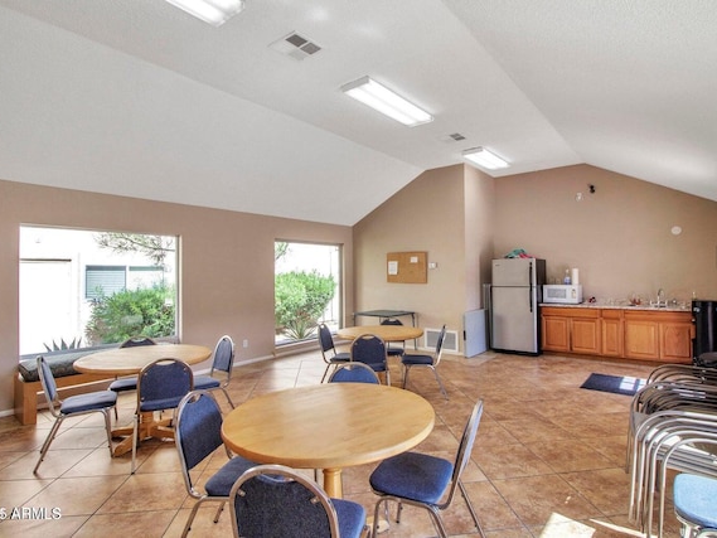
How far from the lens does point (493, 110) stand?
13.3ft

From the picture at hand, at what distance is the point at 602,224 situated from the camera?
6.25 metres

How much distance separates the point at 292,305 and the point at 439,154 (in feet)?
11.8

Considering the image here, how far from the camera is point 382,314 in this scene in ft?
22.0

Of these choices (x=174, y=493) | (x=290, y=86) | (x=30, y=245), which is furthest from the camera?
(x=30, y=245)

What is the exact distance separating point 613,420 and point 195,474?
11.8 feet

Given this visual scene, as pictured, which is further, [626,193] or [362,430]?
[626,193]

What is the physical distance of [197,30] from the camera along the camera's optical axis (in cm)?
277

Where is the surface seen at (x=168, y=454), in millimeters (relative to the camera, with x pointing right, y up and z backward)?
(-1502, -1469, -3168)

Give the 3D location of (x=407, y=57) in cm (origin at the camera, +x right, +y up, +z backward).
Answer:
(39, 165, -303)

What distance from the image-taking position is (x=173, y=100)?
12.6 feet

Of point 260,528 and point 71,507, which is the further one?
point 71,507

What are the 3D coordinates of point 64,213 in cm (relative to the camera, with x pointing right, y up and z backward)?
(-324, 61, -447)

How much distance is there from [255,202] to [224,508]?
4.45 metres

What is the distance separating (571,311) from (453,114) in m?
3.84

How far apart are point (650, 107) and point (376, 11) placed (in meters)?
2.24

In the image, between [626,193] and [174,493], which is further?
[626,193]

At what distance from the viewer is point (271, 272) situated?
6535 millimetres

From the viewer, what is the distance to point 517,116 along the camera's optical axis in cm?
423

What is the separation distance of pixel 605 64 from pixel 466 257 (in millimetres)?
4074

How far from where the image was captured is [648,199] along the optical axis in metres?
5.85

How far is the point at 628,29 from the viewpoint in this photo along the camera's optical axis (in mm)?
2063

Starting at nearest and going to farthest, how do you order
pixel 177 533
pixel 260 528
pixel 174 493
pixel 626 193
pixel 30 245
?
1. pixel 260 528
2. pixel 177 533
3. pixel 174 493
4. pixel 30 245
5. pixel 626 193
